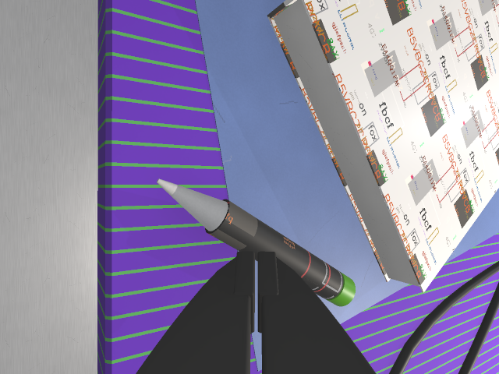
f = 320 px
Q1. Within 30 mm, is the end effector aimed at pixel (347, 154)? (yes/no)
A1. no

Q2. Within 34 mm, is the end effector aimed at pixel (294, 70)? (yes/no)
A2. no

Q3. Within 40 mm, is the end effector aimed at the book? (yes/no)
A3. no

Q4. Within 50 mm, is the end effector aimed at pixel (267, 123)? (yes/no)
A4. yes

